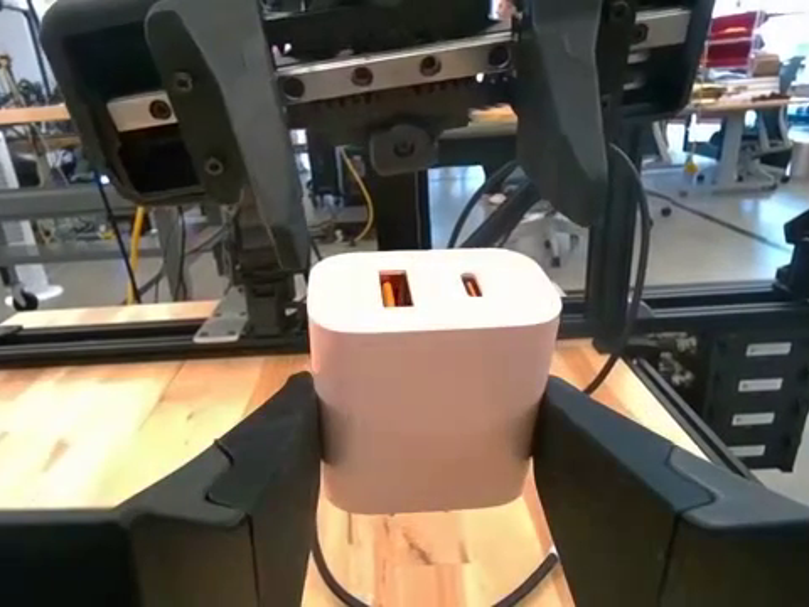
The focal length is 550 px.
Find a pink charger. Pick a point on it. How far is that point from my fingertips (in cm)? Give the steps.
Where the fingertips would meet: pixel (429, 403), depth ≈ 11.0 cm
Pink charger: pixel (432, 319), depth ≈ 8.8 cm
Ahead = object depth - fingertip depth = 8.8 - 11.0 = -2.2 cm
Right of the fingertips ≈ -0.1 cm
Down from the fingertips ≈ -1.7 cm
Straight-line distance = √(ahead² + right² + down²) = √((-2.2)² + (-0.1)² + (-1.7)²) = 2.8 cm
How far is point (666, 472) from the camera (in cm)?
6.6
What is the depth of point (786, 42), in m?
3.781
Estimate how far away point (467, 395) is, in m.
0.092
